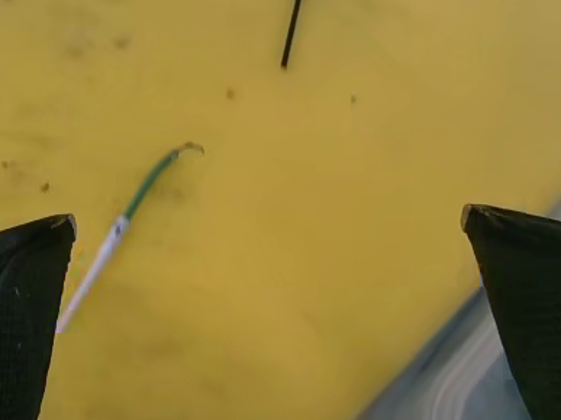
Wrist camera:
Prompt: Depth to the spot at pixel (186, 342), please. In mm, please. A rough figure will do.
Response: 175 millimeters.

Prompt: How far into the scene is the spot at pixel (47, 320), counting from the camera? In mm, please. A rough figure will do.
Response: 87 millimeters.

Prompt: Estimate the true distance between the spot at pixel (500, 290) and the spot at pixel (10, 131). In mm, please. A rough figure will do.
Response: 158 millimeters.

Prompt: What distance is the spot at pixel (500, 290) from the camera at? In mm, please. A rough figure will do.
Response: 97 millimeters.

